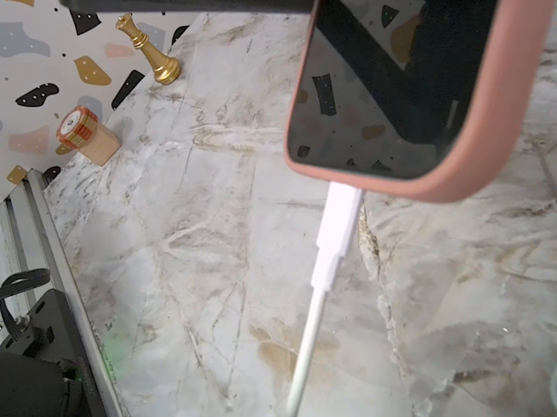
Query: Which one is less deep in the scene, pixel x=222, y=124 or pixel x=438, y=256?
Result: pixel x=438, y=256
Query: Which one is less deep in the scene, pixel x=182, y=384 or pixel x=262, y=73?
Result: pixel x=182, y=384
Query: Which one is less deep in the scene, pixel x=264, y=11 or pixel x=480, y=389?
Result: pixel x=264, y=11
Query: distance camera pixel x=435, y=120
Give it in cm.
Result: 6.5 cm
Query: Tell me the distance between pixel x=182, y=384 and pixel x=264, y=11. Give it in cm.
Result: 20.4 cm
